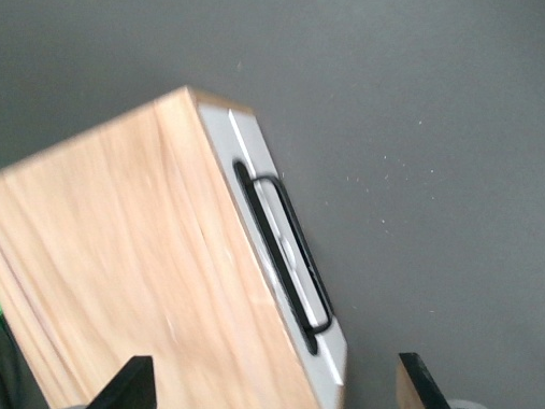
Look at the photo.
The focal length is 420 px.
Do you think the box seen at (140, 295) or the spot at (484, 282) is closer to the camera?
The box seen at (140, 295).
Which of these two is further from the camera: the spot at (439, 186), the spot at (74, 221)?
The spot at (439, 186).
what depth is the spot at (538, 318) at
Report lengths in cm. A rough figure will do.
Roughly 51 cm.
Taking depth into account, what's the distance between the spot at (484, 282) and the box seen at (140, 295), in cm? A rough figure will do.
Roughly 42 cm.
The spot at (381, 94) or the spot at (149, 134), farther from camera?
The spot at (381, 94).
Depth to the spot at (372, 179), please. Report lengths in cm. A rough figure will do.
Roughly 53 cm.
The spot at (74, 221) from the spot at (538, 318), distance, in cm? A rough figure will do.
Roughly 55 cm.
